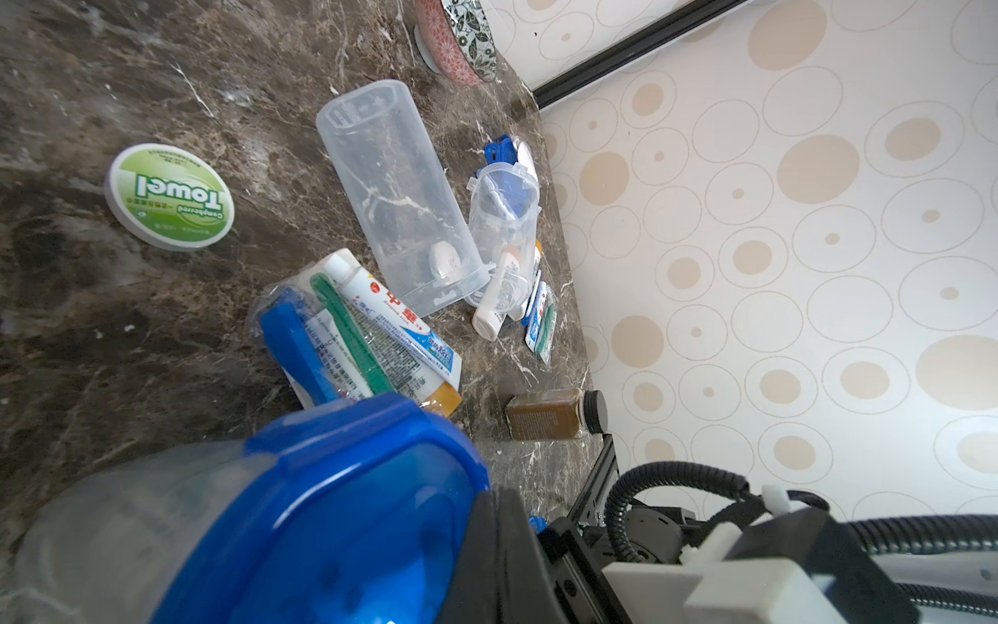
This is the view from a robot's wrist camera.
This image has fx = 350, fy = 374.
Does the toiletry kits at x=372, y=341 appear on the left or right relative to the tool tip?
Looks like left.
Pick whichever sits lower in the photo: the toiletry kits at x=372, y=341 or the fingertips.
The fingertips are lower in the photo.
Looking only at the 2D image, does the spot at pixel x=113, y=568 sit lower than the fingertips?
Yes.
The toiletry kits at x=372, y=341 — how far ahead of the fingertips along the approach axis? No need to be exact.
Approx. 11 cm.
